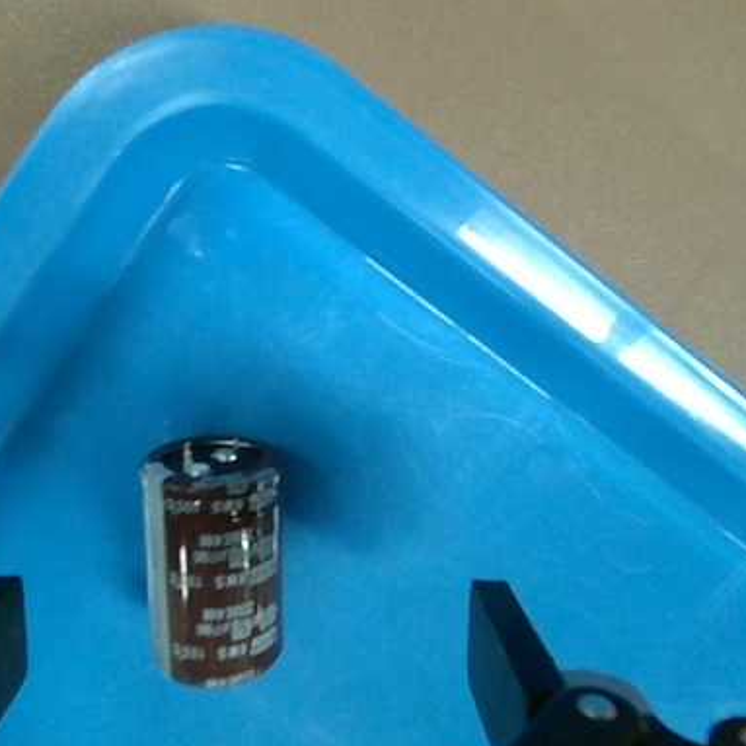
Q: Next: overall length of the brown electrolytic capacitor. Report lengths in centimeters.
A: 5.2
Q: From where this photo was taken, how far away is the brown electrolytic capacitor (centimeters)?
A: 15.1
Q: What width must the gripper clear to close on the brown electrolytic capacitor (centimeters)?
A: 2.8
